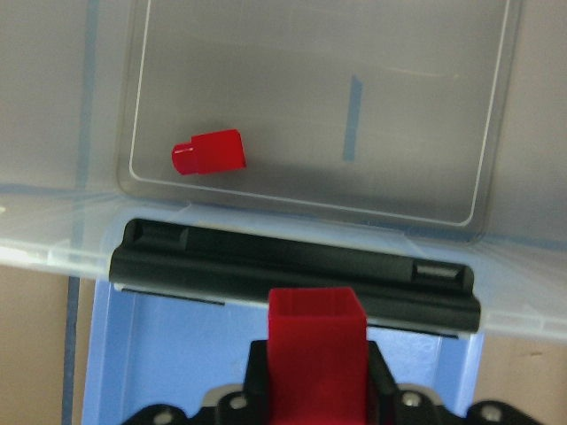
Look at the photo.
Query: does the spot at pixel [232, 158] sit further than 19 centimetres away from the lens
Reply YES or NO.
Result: YES
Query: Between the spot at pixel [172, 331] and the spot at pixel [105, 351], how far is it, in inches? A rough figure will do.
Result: 2 inches
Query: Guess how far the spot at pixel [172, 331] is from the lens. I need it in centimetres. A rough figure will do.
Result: 38 centimetres
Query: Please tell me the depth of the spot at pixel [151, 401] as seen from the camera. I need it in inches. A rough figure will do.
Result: 15 inches
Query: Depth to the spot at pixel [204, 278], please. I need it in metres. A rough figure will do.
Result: 0.20 metres
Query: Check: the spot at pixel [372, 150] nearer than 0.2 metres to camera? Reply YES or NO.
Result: NO
